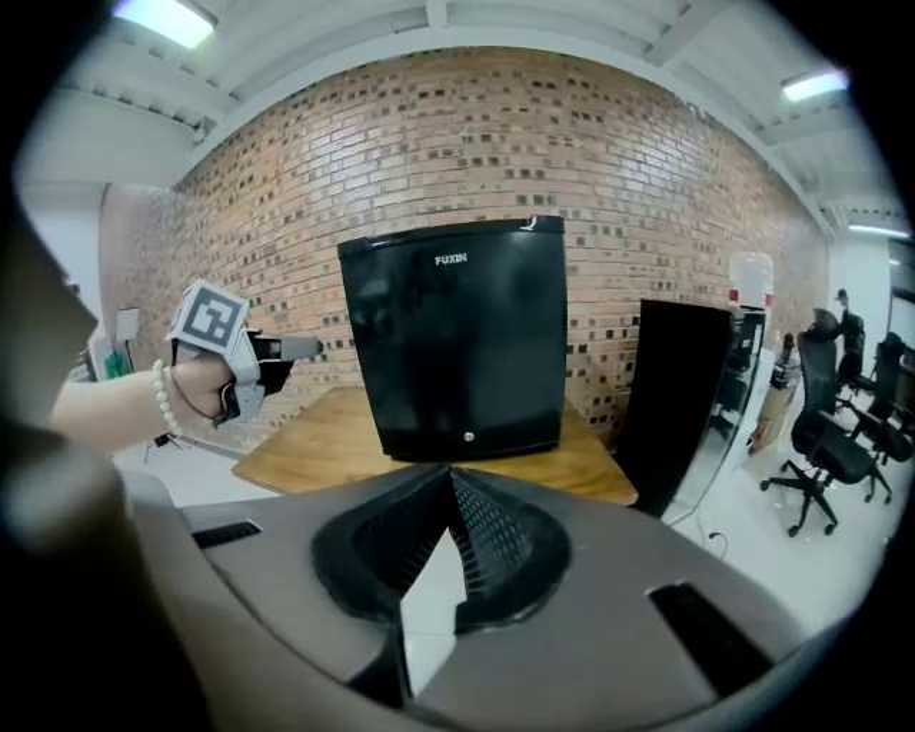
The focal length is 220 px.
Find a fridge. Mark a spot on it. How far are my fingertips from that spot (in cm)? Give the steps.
Where the fingertips would meet: at (438, 458), depth ≈ 10.7 cm
Fridge: at (458, 343), depth ≈ 38.5 cm
Ahead = object depth − fingertip depth = 38.5 − 10.7 = 27.8 cm
Right of the fingertips ≈ 1.8 cm
Down from the fingertips ≈ -7.7 cm
Straight-line distance = √(ahead² + right² + down²) = √(27.8² + 1.8² + (-7.7)²) = 28.9 cm
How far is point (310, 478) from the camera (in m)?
0.43
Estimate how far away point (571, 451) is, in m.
0.45
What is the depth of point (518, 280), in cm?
35.1
